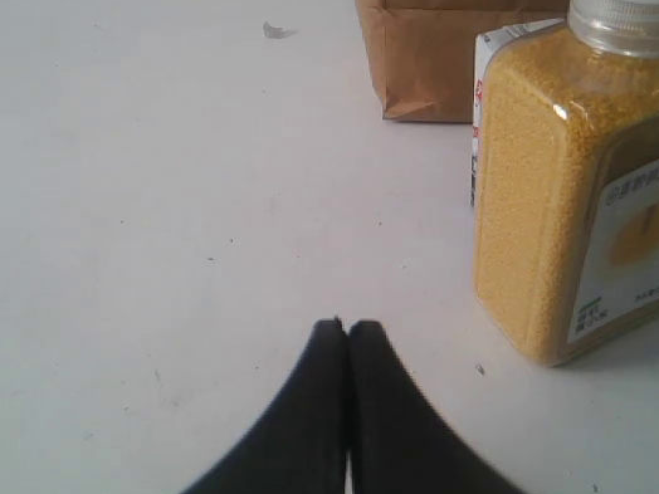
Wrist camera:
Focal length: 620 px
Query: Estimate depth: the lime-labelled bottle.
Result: not visible
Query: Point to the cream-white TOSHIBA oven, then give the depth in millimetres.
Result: cream-white TOSHIBA oven not found
Query: Give me the range from the camera to the spot at column 527, row 366.
Result: 233 millimeters
Query: Is there a yellow-grain bottle in view?
Result: yes
